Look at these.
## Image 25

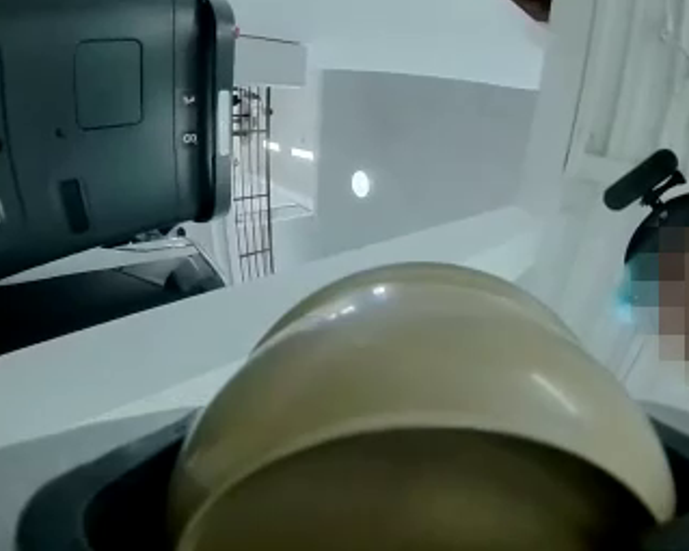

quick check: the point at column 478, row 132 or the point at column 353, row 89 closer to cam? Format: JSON {"result": "point at column 478, row 132"}
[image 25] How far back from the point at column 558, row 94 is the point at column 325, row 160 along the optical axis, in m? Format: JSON {"result_m": 4.33}
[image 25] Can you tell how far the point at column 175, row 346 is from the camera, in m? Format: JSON {"result_m": 0.55}
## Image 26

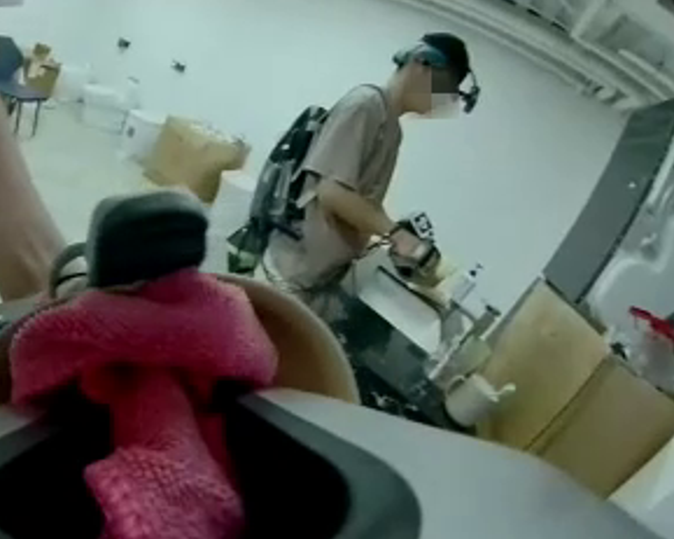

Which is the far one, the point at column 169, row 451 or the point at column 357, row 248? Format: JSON {"result": "point at column 357, row 248"}
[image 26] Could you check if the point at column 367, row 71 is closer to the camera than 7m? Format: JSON {"result": true}
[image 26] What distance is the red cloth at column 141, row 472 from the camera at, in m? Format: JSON {"result_m": 0.07}
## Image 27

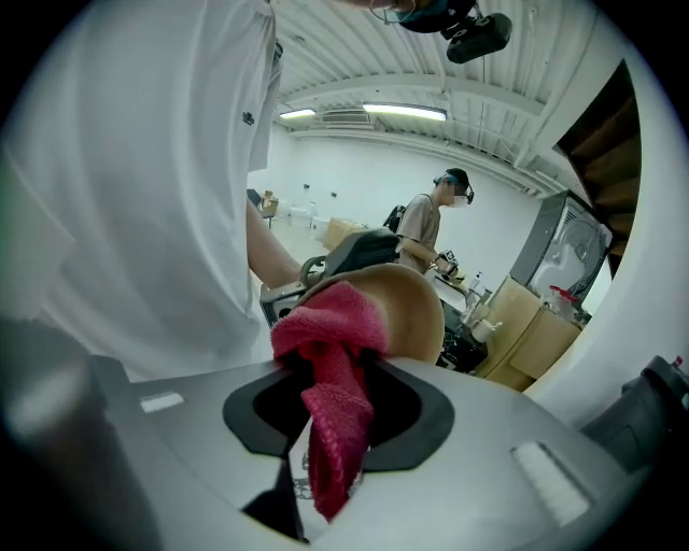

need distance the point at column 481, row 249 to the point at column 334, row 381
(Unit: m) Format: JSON {"result_m": 3.42}
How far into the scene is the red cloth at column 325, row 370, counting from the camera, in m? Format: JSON {"result_m": 0.08}
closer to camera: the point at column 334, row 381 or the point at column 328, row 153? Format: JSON {"result": "point at column 334, row 381"}
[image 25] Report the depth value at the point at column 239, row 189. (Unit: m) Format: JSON {"result_m": 5.48}
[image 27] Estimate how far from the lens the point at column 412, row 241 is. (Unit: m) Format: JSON {"result_m": 0.92}
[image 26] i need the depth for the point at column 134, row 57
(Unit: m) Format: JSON {"result_m": 3.22}
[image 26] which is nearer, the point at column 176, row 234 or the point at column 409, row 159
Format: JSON {"result": "point at column 176, row 234"}
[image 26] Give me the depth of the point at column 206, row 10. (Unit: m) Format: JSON {"result_m": 3.02}
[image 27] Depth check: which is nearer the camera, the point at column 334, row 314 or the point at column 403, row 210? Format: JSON {"result": "point at column 334, row 314"}
